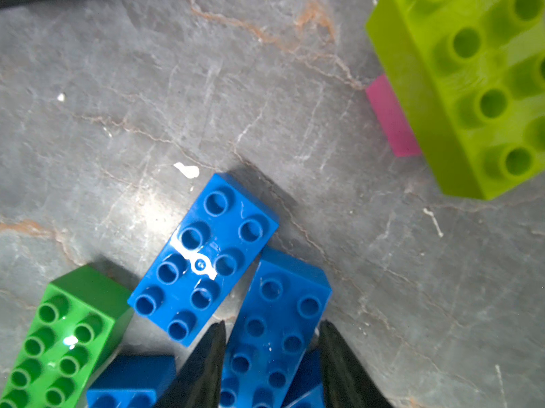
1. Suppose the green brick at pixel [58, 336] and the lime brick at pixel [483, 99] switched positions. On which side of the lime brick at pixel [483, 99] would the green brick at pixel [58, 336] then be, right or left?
right
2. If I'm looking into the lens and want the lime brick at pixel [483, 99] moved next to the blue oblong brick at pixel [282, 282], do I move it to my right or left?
right
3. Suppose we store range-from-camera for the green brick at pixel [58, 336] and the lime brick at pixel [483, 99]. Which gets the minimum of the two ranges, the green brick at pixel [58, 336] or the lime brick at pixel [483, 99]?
the lime brick
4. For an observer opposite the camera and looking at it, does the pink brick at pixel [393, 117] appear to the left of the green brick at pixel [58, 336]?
yes
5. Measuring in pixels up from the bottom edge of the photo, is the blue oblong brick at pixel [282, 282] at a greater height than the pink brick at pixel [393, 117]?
no
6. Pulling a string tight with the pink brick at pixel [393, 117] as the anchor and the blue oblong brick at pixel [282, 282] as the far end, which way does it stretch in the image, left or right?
left
